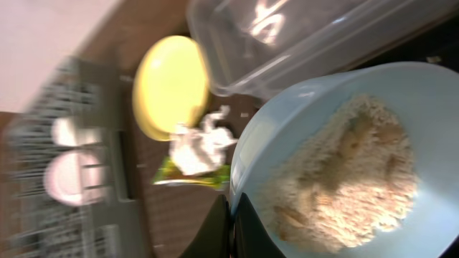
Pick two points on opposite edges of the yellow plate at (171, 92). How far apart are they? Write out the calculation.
True span ≈ 17.1 cm
Edges: (170, 36), (170, 132)
Span in pixels = 132 - 36 = 96 px
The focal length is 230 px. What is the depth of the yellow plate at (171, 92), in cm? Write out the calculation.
Depth = focal length × true span / span in pixels = 230 × 17.1 / 96 = 41.0 cm
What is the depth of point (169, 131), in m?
0.419
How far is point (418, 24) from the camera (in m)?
0.220
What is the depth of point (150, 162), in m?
0.454
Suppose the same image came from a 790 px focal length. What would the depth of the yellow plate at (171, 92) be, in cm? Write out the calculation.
Depth = focal length × true span / span in pixels = 790 × 17.1 / 96 = 140.7 cm
